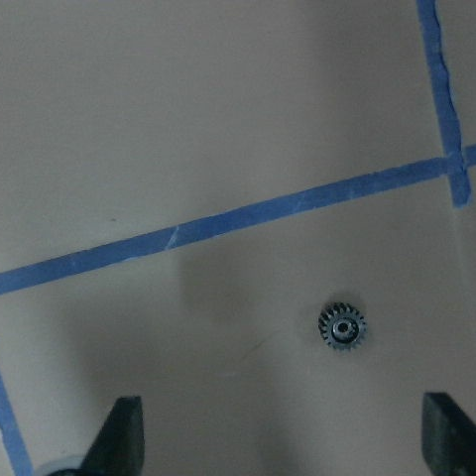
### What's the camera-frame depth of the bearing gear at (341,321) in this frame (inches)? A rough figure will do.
9 in

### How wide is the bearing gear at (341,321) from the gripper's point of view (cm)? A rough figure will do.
2 cm

